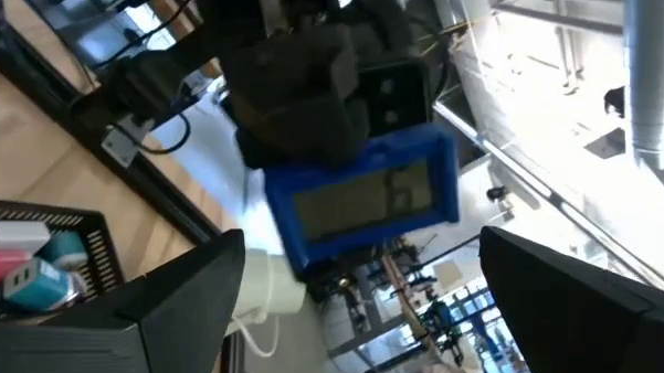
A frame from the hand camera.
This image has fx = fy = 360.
Question: I need to know which of the spot at (498,212) and the spot at (569,177) is farther from the camera.
Answer: the spot at (498,212)

Question: In this picture, how far from the camera is the spot at (404,342)?
Answer: 343 centimetres

Question: Along the viewing direction, how far away is the spot at (308,296)?
Answer: 348 centimetres

Question: Less than 700 centimetres between the lens and the spot at (506,49)?
Answer: yes

Question: Estimate the real-world distance between the spot at (404,342) and the spot at (308,296).
Answer: 102 centimetres

Question: What's the depth to the spot at (655,256)?
Answer: 297 centimetres

Question: Estimate the distance between the camera and the spot at (515,222).
Answer: 443 centimetres

